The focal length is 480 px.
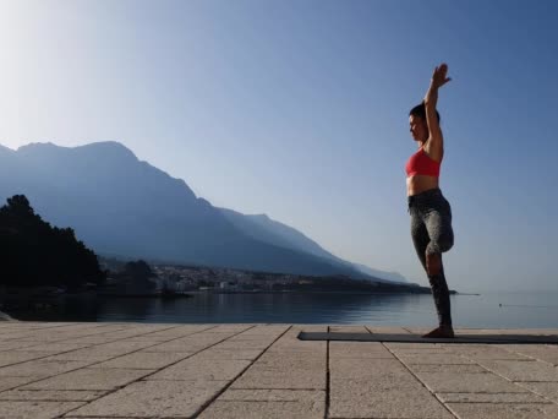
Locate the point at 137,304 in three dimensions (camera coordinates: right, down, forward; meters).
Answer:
(-22.49, 15.19, 78.76)

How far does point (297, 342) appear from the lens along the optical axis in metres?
5.06

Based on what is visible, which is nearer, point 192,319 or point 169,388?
point 169,388

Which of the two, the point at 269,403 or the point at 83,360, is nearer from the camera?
the point at 269,403

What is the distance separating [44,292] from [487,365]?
7031 centimetres

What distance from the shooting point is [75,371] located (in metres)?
3.39

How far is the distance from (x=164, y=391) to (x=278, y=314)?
181 ft

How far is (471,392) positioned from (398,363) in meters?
1.07

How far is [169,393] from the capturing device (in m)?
2.60

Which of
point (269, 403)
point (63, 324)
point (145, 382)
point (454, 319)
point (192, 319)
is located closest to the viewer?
point (269, 403)

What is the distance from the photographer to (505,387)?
275 cm

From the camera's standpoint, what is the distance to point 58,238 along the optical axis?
7235 cm

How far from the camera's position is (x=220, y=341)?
5.29m

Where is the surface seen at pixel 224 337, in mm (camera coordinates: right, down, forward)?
(-630, 1499, 5691)

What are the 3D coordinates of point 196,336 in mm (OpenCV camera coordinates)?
(-992, 1536, 5912)

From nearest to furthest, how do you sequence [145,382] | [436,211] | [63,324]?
[145,382] → [436,211] → [63,324]

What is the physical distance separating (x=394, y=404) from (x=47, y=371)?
7.87ft

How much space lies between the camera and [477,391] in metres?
2.65

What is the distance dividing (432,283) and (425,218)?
0.79 meters

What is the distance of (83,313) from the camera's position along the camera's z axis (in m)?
49.6

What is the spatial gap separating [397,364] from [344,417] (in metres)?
1.62

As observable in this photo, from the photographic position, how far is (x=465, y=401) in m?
2.42
